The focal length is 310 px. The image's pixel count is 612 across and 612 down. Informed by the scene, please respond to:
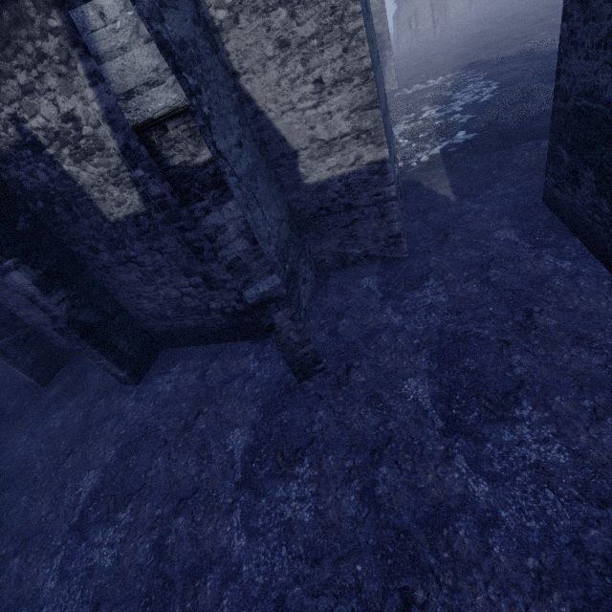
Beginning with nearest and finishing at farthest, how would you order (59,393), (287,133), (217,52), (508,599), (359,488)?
(508,599) → (359,488) → (217,52) → (287,133) → (59,393)

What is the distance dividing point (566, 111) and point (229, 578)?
31.8 feet

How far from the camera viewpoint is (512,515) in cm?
352

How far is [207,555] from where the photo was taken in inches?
172

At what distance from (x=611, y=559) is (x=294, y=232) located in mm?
7115

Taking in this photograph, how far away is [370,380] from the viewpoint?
5.56m

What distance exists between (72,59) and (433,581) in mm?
7981

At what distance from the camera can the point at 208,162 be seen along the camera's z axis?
150 inches

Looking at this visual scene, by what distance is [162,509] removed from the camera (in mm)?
5137

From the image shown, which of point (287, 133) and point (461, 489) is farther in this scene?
point (287, 133)

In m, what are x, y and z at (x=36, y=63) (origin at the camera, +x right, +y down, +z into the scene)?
(-3.85, -3.46, 4.37)

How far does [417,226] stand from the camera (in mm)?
8922

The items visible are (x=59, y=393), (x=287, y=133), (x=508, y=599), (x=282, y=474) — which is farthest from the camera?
(x=59, y=393)

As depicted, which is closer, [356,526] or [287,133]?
[356,526]

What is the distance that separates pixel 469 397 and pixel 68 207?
316 inches

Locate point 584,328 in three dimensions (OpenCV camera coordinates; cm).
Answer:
(442, 36, 485)

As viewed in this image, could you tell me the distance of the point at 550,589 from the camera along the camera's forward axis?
3014 millimetres

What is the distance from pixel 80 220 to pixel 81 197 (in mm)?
593

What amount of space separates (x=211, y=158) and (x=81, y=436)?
7.34 m

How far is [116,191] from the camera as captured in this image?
5555 mm

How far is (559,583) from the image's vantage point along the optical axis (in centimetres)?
302

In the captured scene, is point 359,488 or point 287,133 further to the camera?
point 287,133

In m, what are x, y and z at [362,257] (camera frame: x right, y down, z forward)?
(1.54, -1.31, 8.27)
